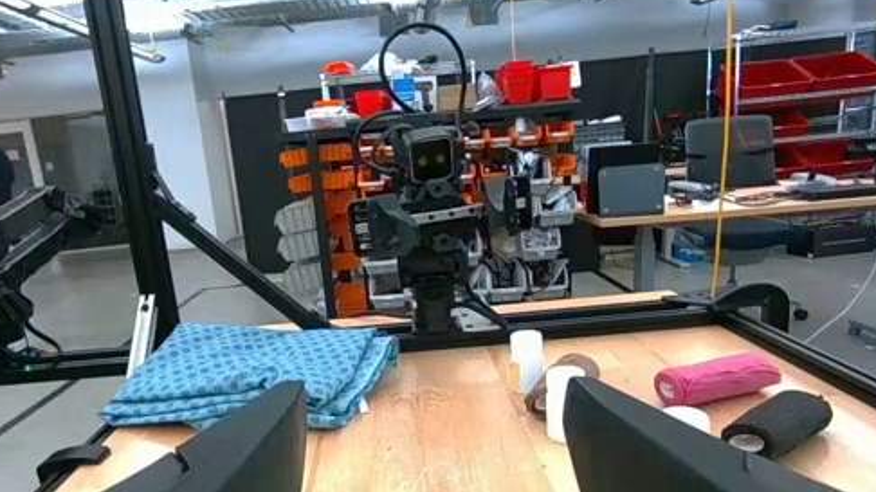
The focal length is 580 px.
Prompt: I need to center on the black cylinder. Shift left or right?
Response: right

Prompt: Please tell me how far I should go up or down in the gripper's frame to center on the black cylinder. Report lengths in inches. Digits only. Use signs: + is up.
Response: -7.1

Prompt: Estimate the distance between the camera and the black cylinder. Report lengths in inches. Digits only.
Response: 17.1

